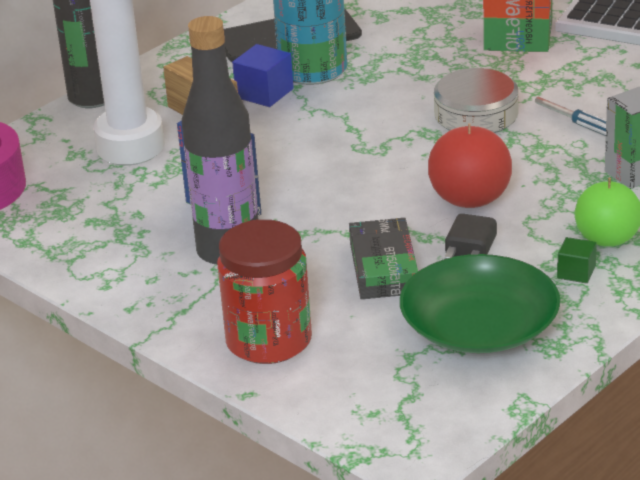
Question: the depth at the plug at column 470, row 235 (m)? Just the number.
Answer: 1.68

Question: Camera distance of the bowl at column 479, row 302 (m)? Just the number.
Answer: 1.62

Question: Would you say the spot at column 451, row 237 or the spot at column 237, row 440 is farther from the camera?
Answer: spot at column 237, row 440

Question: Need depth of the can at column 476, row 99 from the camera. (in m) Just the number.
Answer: 1.85

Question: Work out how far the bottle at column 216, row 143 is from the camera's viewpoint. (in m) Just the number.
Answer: 1.63

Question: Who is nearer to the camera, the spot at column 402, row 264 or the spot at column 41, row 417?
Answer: spot at column 402, row 264

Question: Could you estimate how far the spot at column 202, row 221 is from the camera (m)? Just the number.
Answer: 1.68

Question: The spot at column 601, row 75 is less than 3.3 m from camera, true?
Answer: yep

